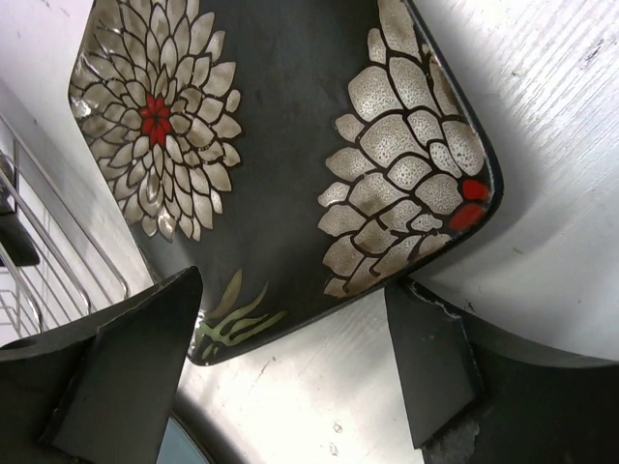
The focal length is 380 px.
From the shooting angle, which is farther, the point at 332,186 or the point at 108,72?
the point at 108,72

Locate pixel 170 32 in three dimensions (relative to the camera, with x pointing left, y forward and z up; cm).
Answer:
(6.7, 18.1, 9.9)

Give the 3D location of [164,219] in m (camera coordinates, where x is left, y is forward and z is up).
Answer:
(0.084, 0.218, 0.010)

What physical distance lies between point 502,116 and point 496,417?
0.293 ft

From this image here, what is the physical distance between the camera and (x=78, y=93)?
22.3 centimetres

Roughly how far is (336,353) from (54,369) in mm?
130

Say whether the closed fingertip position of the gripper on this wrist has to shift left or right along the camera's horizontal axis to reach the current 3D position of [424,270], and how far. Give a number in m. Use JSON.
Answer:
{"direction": "right", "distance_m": 0.049}

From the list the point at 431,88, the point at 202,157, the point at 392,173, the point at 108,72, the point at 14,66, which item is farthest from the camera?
the point at 14,66

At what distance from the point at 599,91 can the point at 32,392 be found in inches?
5.60

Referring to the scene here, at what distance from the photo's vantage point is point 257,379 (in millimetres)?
220

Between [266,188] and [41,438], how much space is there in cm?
11.9

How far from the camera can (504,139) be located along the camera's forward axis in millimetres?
116

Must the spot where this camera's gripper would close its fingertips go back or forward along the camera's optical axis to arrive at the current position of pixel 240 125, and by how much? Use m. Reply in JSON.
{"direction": "forward", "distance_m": 0.019}

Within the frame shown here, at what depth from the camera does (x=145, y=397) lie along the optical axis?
99 millimetres

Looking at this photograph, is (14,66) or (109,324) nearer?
(109,324)

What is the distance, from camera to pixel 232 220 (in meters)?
0.185

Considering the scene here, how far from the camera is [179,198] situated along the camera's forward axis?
8.25 inches

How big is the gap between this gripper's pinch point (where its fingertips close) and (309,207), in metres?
0.029

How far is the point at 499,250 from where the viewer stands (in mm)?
124

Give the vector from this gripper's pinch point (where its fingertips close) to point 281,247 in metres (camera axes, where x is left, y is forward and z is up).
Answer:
(0.006, 0.019, 0.012)

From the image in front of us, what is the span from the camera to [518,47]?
109 mm

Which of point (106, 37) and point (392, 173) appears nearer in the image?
point (392, 173)

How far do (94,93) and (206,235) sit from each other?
0.367 ft

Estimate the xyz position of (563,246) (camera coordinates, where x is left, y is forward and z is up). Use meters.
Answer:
(-0.076, 0.113, -0.003)

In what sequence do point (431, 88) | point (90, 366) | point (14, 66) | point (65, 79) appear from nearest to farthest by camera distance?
point (90, 366) → point (431, 88) → point (65, 79) → point (14, 66)

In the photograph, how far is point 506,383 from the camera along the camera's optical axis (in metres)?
0.060

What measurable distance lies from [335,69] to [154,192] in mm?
138
